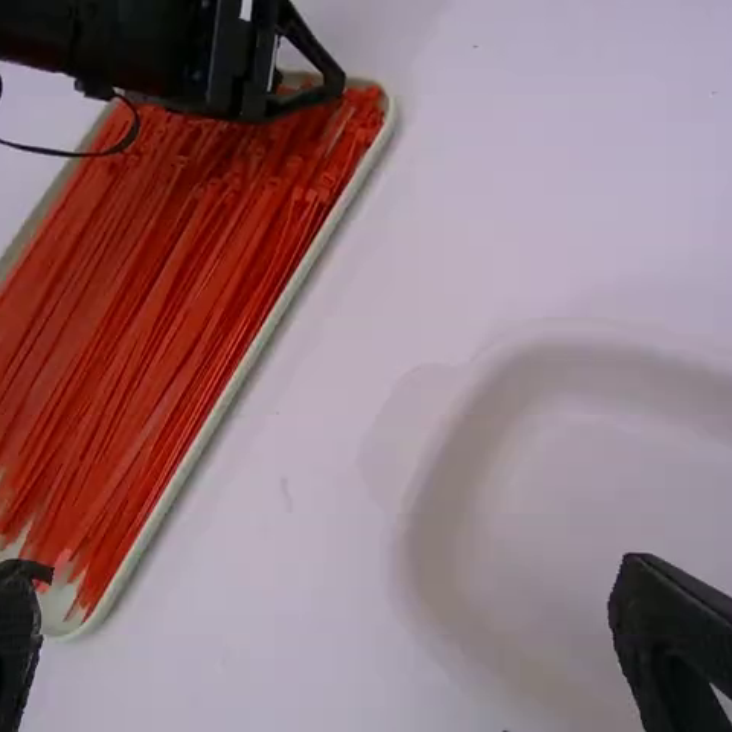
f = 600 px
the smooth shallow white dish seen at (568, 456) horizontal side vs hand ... right
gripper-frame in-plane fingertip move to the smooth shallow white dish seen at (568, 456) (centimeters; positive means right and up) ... [10.2, -7.0]
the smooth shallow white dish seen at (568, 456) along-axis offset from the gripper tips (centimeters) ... 14.3
